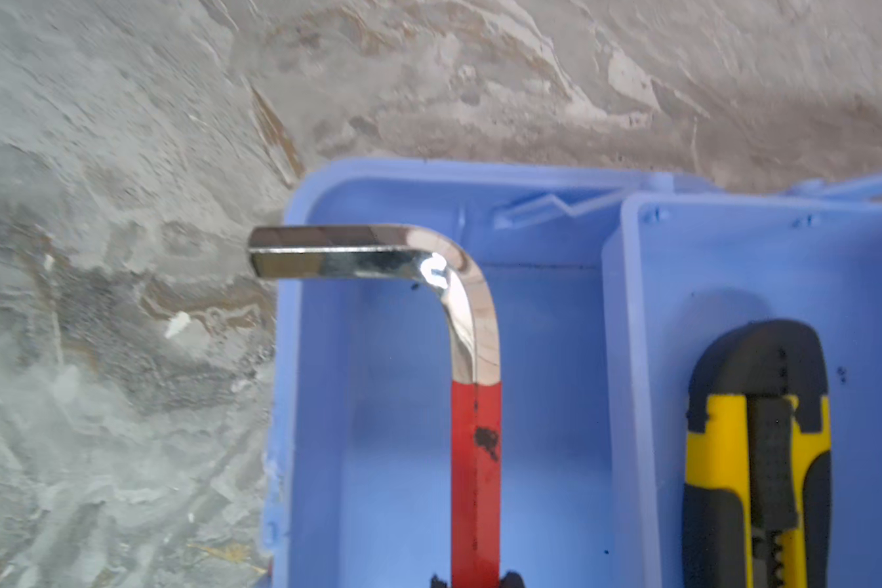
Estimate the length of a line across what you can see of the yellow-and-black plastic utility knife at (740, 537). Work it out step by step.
Real span ≈ 3.8 cm
Edges: (682, 538), (828, 536)
Span in the image = sqrt((828 - 682)^2 + (538 - 536)^2) = 146 px
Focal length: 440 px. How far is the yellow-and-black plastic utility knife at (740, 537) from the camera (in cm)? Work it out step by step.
Depth = focal length * real span / span in the image = 440 * 3.8 / 146 = 11.5 cm
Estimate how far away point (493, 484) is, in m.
0.081
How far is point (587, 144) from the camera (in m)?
0.228
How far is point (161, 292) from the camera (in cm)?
19.9
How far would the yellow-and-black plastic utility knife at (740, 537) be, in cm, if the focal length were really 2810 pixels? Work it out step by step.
Depth = focal length * real span / span in the image = 2810 * 3.8 / 146 = 73.1 cm
